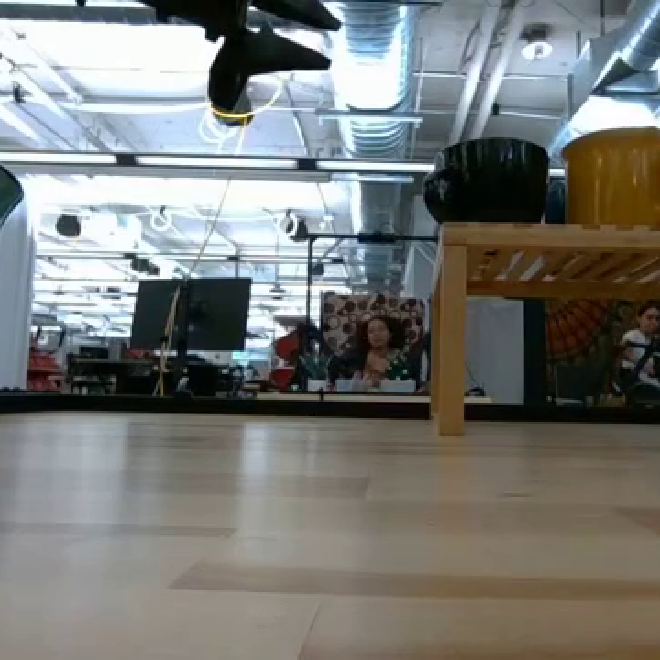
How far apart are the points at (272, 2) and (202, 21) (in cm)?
6.5
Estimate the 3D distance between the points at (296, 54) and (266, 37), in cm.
3.2
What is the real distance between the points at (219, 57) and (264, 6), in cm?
9.2
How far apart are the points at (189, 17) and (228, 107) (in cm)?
8.6
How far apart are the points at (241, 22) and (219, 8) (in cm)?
3.7
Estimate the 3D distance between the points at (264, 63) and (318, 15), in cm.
6.4
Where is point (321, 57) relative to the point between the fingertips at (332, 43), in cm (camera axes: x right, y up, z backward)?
-1.1, -0.8, -1.1
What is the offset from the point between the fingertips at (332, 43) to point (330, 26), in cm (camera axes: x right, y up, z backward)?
0.1, 0.4, 2.0
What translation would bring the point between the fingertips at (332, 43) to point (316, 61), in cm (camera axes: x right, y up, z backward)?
-1.6, -1.2, -0.9
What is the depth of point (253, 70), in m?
0.535
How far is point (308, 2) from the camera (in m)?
0.502
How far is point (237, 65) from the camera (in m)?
0.540
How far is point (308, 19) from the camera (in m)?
0.501
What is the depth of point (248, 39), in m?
0.539
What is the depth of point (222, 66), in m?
0.550
